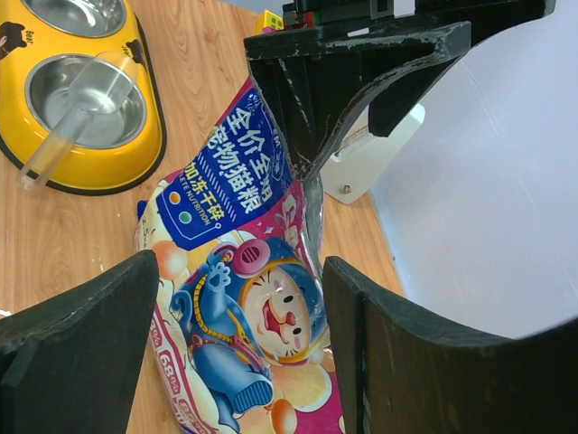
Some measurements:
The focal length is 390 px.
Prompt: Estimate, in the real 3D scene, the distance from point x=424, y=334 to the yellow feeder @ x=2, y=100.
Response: ~0.513 m

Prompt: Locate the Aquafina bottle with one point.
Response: I can't spot any Aquafina bottle.

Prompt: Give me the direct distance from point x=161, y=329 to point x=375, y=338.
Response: ~0.311 m

